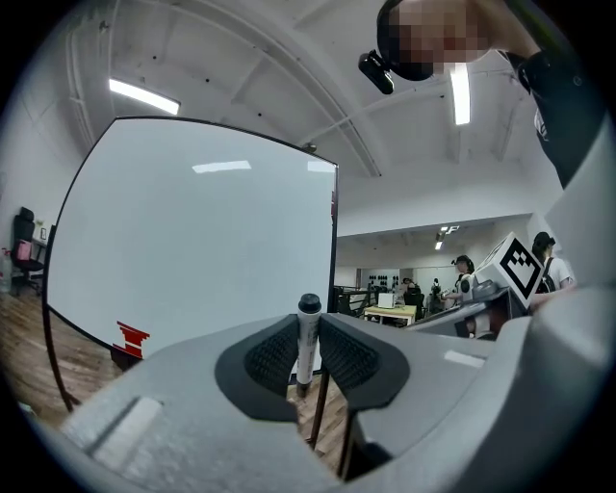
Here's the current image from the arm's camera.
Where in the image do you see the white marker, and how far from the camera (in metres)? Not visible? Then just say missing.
column 306, row 340, 0.1 m
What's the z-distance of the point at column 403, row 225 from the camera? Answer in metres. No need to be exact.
2.3
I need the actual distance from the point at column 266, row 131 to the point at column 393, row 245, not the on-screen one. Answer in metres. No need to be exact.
5.2
